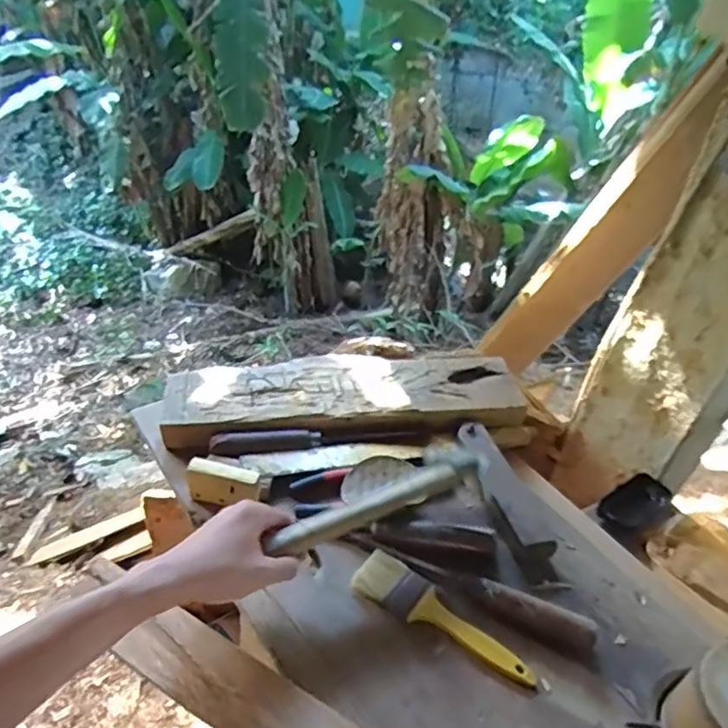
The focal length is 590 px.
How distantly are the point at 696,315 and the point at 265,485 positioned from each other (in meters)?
0.55

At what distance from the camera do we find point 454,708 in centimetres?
47.4

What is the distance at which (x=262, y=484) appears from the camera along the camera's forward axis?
63.1 centimetres

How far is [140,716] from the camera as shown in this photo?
3.702 feet

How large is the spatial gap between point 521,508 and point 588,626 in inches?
4.98

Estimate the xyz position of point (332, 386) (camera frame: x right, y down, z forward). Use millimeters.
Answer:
(-41, 31, 753)

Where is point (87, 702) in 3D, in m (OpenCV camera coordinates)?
(-0.576, 0.708, 1.155)

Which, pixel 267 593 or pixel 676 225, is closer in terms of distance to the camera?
pixel 267 593

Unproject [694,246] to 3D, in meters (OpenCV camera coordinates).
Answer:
(0.378, -0.132, 0.701)

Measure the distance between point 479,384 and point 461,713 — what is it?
0.41 metres

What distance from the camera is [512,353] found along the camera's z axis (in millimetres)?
1098

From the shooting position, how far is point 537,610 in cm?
53.0

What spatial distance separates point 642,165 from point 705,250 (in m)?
0.16

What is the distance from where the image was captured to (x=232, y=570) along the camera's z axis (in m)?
0.46

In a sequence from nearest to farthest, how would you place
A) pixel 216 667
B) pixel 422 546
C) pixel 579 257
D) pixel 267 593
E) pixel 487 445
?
pixel 216 667
pixel 267 593
pixel 422 546
pixel 487 445
pixel 579 257

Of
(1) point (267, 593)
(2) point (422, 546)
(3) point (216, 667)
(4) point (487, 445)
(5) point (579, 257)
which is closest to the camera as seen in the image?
(3) point (216, 667)

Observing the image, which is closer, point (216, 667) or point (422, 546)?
point (216, 667)

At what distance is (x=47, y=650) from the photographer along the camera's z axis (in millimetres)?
402

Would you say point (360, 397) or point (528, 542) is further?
point (360, 397)

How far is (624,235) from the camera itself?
88.2 cm

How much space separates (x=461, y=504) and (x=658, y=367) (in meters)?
0.34

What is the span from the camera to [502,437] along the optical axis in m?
0.75

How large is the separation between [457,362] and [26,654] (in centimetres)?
58.9
